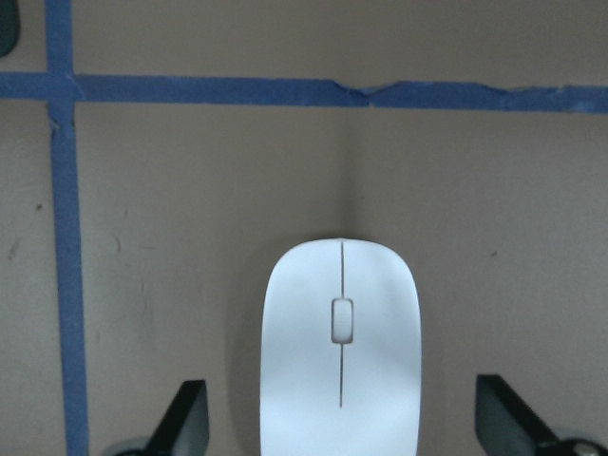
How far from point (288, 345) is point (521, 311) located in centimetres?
9.3

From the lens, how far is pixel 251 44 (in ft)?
0.530

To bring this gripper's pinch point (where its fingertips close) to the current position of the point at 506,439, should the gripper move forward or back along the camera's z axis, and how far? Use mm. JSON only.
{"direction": "back", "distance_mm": 37}

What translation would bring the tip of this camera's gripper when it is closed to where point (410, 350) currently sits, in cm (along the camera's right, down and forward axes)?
(2.7, -1.3, 0.4)

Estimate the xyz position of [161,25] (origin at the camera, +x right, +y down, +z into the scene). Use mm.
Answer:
(-54, -74, 161)

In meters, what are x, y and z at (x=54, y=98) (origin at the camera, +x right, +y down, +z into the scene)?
(-0.096, -0.048, 0.165)

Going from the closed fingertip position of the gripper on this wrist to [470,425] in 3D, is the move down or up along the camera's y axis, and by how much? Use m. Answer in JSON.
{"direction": "down", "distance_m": 0.023}

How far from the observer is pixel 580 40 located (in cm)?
15.9

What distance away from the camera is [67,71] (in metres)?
0.164

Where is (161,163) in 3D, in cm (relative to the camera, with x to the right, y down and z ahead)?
(-5.7, -2.3, 16.8)

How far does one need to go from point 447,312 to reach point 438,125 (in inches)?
2.87

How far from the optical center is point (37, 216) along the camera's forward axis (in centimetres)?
17.2

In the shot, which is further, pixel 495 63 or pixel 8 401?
pixel 8 401

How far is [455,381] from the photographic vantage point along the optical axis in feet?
0.586

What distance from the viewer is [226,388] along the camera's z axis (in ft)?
0.594

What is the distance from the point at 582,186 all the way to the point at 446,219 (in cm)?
5.3

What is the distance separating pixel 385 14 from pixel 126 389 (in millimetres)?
179

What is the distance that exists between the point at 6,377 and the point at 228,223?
115 millimetres

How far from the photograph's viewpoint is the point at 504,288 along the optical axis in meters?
0.173

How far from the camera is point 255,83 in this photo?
0.163 metres

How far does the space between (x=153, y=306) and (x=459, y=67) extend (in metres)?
0.149

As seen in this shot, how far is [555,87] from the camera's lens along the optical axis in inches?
6.37

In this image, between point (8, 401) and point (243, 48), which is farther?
point (8, 401)

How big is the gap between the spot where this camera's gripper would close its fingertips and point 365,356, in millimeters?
15

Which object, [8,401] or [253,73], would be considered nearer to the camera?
[253,73]
